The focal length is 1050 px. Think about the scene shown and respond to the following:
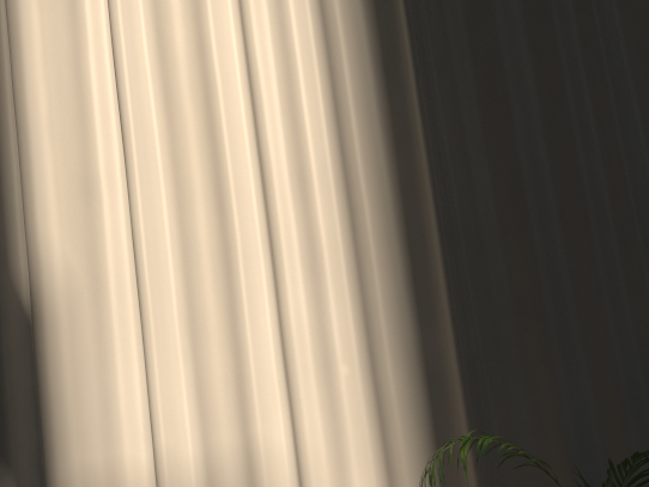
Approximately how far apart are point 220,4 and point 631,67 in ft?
6.06

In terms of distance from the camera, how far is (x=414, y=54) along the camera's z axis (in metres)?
4.51

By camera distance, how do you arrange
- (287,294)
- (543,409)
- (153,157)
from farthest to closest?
(153,157) → (287,294) → (543,409)

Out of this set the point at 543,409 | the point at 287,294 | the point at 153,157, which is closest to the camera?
the point at 543,409

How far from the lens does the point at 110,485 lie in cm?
467

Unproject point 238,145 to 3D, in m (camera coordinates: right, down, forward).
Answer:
(-0.39, -0.44, 4.81)

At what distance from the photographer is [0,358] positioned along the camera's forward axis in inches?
194

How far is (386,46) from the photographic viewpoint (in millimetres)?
4674

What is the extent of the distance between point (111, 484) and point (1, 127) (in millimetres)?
1883

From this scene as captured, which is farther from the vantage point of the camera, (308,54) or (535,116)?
(308,54)

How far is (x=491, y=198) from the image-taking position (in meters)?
4.41

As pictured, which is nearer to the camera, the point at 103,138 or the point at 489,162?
the point at 489,162

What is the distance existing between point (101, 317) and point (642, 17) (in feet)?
8.65

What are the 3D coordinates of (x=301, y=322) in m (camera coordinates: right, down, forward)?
(-0.10, 0.34, 4.54)

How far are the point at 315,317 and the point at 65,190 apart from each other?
1430mm

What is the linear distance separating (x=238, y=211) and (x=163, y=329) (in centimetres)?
64

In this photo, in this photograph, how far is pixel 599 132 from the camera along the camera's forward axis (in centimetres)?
430

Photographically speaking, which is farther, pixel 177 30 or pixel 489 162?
pixel 177 30

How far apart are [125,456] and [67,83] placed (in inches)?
72.5

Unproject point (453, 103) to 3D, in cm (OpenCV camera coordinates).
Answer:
(53, -58, 451)

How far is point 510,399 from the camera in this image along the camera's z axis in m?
4.25

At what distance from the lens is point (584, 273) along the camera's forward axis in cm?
422

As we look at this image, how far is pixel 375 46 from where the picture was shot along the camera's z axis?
15.4 ft
